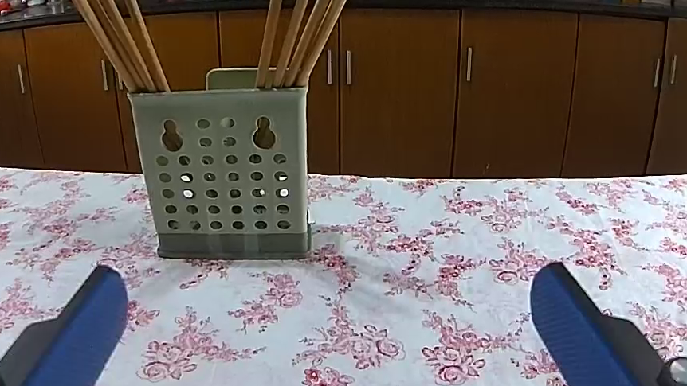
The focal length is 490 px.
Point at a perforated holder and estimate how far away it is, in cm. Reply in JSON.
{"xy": [223, 153], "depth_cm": 35.5}
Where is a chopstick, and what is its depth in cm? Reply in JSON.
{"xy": [153, 67], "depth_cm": 32.8}
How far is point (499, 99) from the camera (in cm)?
153.8
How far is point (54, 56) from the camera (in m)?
1.508
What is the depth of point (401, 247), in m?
0.406
